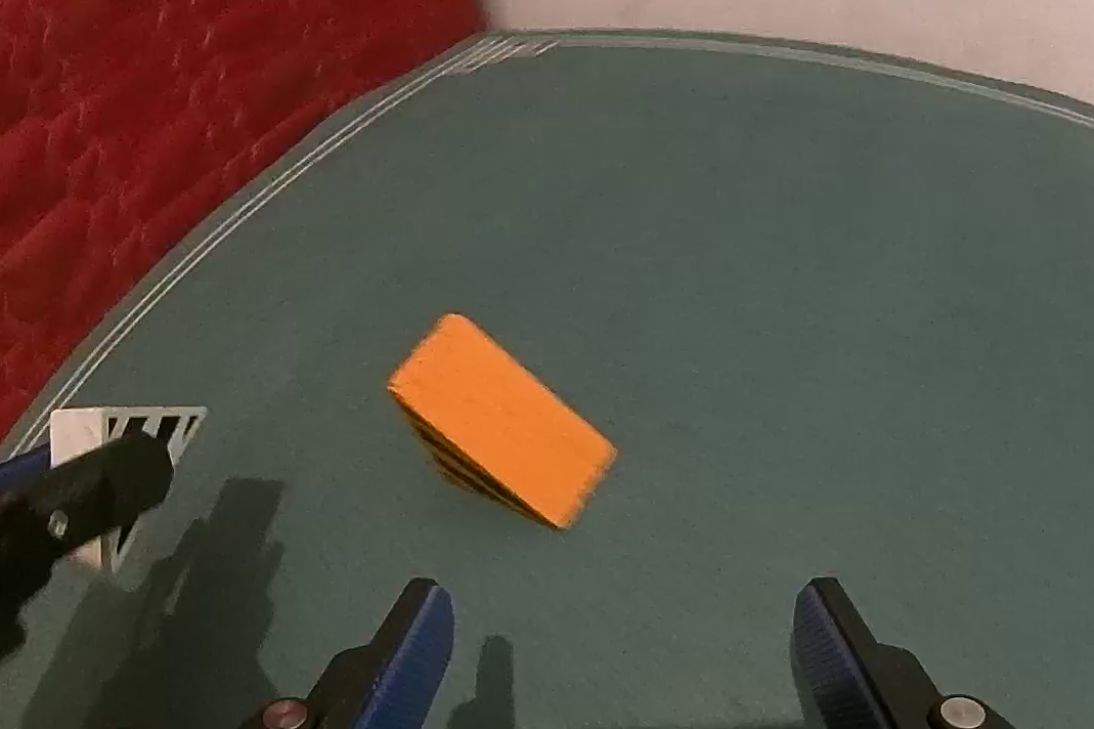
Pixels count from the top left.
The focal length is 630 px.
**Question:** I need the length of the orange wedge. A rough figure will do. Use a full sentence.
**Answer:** The real-world length of the orange wedge comes to approximately 0.06 m.

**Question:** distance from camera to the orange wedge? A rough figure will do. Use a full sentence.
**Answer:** Relative to the camera, the orange wedge sits at a depth of 0.16 m.

